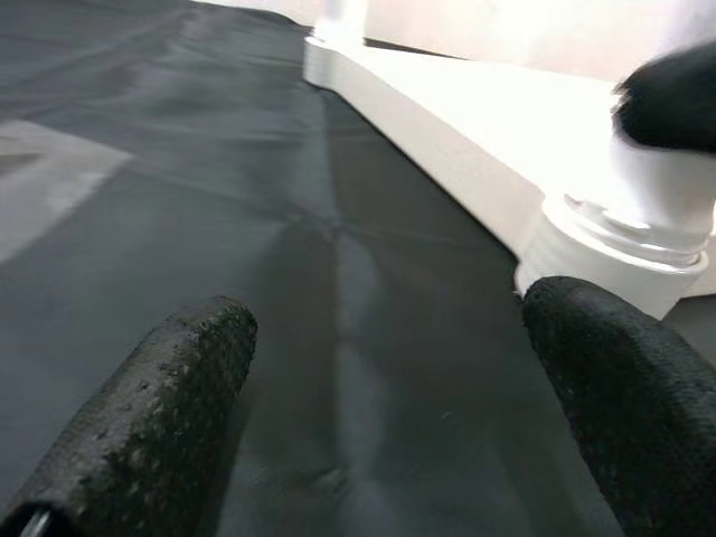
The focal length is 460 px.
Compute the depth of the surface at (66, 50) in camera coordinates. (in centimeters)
35.0
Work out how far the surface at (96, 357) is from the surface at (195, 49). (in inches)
15.5
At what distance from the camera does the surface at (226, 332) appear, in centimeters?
8.5
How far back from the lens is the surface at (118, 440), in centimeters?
5.6
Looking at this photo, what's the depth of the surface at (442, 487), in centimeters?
11.4
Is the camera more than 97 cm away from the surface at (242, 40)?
No
